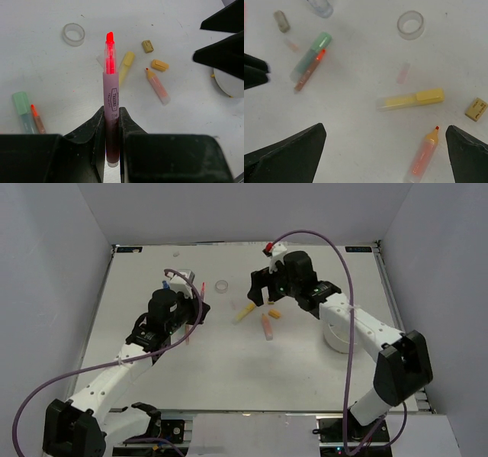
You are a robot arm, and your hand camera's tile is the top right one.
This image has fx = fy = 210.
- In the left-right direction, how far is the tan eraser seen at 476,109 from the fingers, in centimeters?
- right: 13.8cm
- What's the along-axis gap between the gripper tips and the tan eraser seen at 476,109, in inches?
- 5.0in
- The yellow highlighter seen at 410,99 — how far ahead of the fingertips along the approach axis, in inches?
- 6.1in
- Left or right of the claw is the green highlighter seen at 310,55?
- left
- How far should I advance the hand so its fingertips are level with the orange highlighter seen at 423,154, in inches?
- 2.8in
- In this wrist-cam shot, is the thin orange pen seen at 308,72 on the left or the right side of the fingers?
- left
